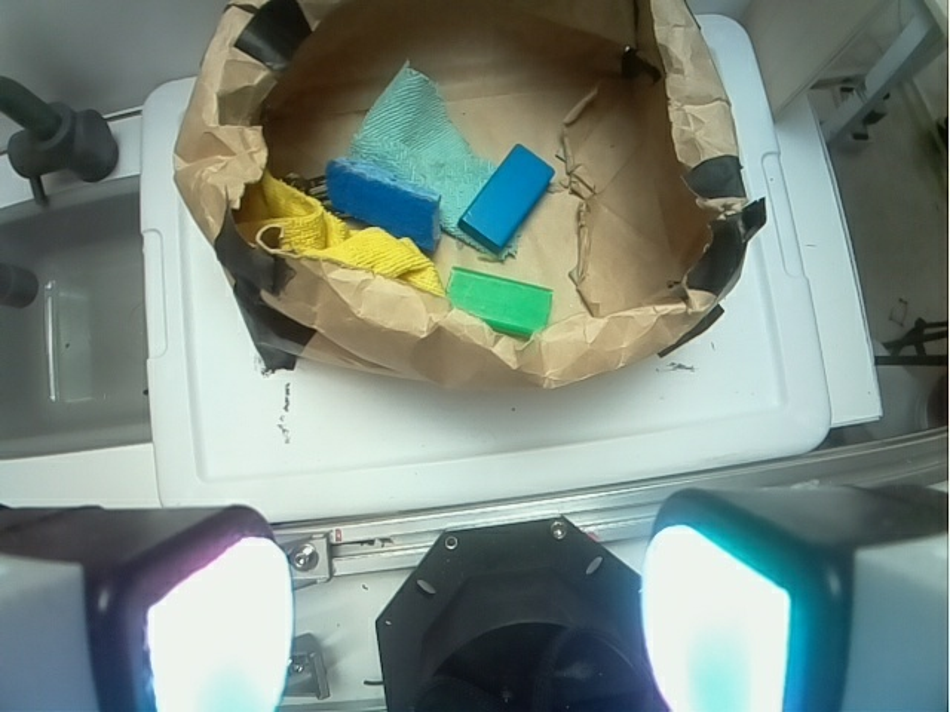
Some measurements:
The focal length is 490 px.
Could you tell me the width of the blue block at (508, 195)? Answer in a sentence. The span of the blue block at (508, 195) from edge to edge is 3.0 centimetres.
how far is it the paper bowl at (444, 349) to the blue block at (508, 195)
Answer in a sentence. The Euclidean distance from the paper bowl at (444, 349) to the blue block at (508, 195) measures 14.0 centimetres.
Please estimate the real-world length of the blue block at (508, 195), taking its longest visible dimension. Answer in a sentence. Measured along its longest side, the blue block at (508, 195) is about 6.3 centimetres.
